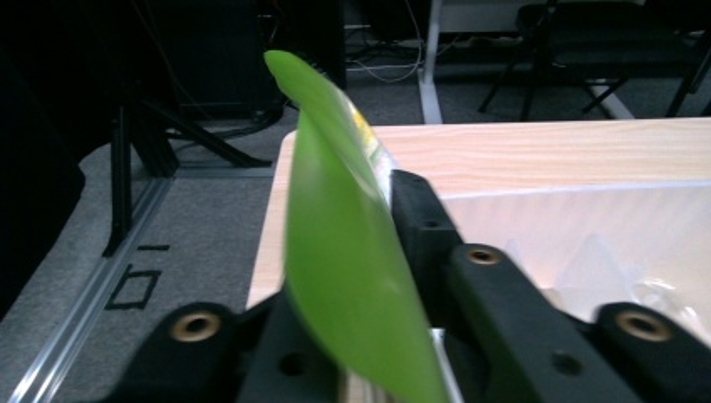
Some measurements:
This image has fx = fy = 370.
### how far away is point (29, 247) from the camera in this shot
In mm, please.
1010 millimeters.

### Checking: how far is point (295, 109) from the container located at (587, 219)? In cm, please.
142.3 centimeters.

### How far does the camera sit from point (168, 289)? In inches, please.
38.6 inches.

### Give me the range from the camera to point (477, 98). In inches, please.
59.0 inches.

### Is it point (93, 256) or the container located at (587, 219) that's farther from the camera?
Point (93, 256).

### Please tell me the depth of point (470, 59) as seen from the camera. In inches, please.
67.8 inches.

